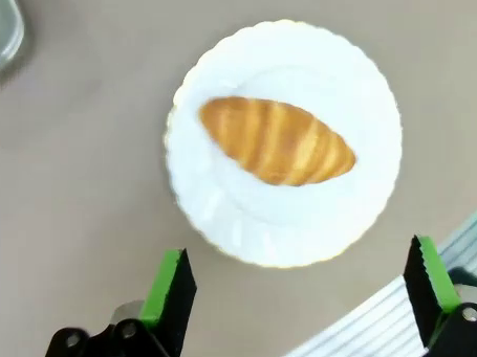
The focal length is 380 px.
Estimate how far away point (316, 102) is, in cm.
34.6
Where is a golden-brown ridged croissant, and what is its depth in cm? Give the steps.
Pixel: (277, 141)
Edges: (209, 100), (334, 177)
Apparent size = sqrt((334 - 209)**2 + (177 - 100)**2) = 147 px
Real size ~ 12.8 cm
Distance from the camera = focal length * real size / apparent size = 380 * 12.8 / 147 = 33.1 cm
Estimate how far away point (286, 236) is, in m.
0.347
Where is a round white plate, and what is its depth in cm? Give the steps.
Pixel: (353, 199)
Edges: (246, 263), (319, 28)
Apparent size = sqrt((319 - 246)**2 + (263 - 28)**2) = 246 px
Real size ~ 22.4 cm
Distance from the camera = focal length * real size / apparent size = 380 * 22.4 / 246 = 34.6 cm
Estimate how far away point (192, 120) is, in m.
0.314
